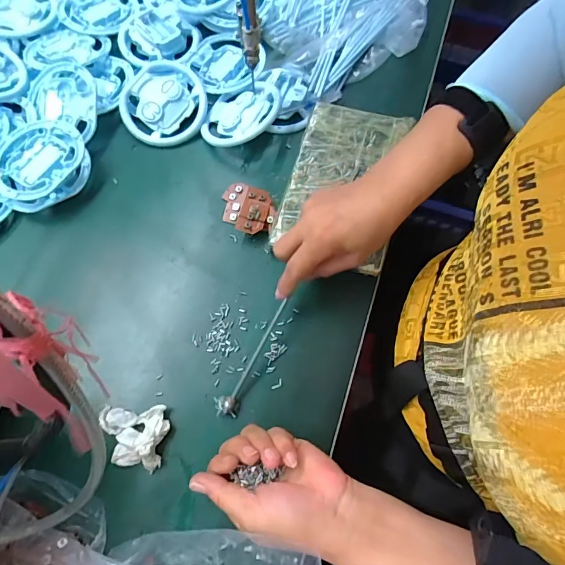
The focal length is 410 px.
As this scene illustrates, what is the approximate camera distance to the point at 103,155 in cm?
49.8

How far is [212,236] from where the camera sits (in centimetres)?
45.6

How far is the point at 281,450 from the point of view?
31.5cm

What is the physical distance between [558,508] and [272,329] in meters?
0.27

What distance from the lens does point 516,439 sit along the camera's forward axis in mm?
208

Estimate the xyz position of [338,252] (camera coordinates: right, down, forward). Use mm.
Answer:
(48, -26, 347)

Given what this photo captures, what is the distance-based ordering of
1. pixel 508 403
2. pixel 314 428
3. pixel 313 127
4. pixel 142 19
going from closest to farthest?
pixel 508 403, pixel 314 428, pixel 313 127, pixel 142 19

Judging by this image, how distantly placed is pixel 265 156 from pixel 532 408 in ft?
1.31

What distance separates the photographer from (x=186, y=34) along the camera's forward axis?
1.821ft

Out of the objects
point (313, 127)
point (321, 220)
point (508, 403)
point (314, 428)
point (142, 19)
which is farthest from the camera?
point (142, 19)

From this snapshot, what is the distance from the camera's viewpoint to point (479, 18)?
111.0cm

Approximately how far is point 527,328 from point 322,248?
0.16 meters

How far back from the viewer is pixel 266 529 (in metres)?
0.28

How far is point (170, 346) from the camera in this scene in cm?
41.3

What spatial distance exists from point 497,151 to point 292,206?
0.20 m

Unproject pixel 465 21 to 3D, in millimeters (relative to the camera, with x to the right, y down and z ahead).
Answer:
(489, -700, 1085)

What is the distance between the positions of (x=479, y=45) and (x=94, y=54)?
3.609 feet

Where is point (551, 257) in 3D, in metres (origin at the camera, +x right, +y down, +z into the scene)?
(0.145, -0.013, 0.219)

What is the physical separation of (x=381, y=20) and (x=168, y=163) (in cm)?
34.6

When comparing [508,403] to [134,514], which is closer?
[508,403]

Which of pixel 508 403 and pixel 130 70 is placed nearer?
pixel 508 403

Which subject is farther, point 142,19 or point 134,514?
point 142,19

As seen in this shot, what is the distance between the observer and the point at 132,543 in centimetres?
32.0
